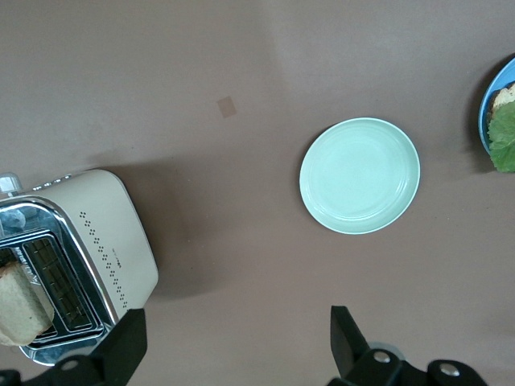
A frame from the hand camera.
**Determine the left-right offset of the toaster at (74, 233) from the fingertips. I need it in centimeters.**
left by 22.2

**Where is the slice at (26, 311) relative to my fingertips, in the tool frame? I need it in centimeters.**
left by 29.7, down by 10.9 and forward by 23.2

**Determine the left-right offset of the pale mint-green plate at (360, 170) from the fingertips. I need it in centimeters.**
right by 17.9

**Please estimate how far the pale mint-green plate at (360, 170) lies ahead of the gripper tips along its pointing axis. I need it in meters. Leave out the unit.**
0.372

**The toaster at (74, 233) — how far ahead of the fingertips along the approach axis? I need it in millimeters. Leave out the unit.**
223

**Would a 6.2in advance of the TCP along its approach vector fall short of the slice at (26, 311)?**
Yes.

